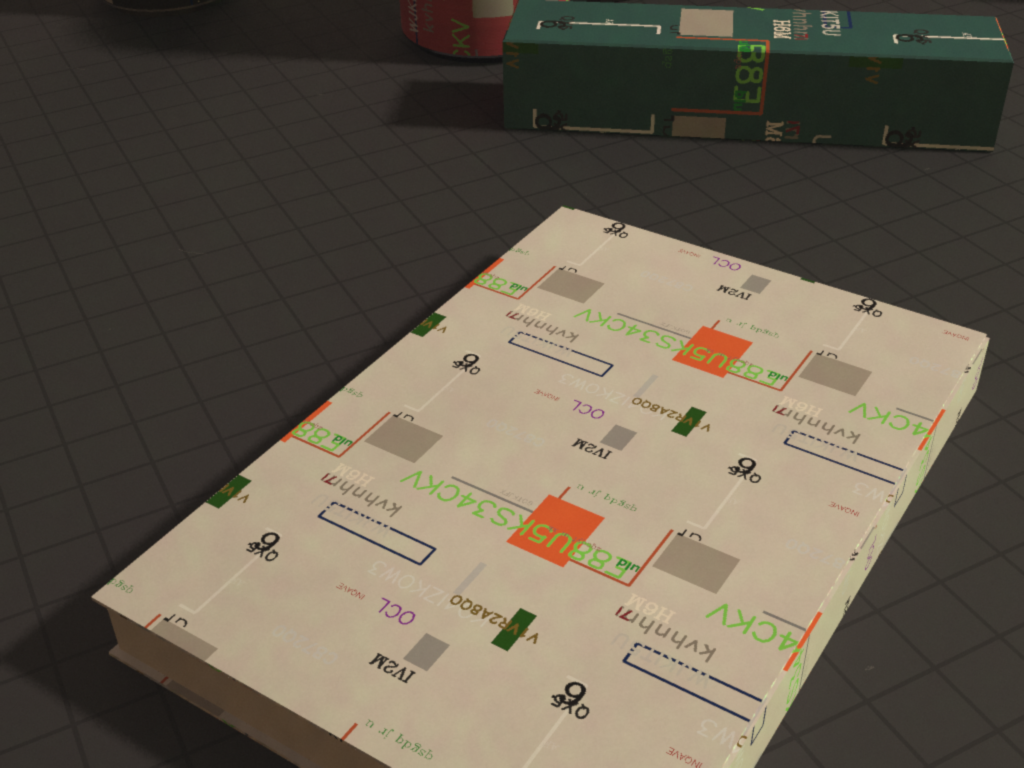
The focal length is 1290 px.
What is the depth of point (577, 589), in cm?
28.2
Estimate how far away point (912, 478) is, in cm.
32.0
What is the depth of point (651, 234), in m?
0.40
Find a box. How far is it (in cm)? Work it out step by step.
Location: (756, 74)
Edge pixels: (503, 66), (1008, 85)
Apparent size = √((1008 − 503)² + (85 − 66)²) = 505 px
True size ≈ 18.2 cm
Distance = focal length × true size / apparent size = 1290 × 18.2 / 505 = 46.5 cm
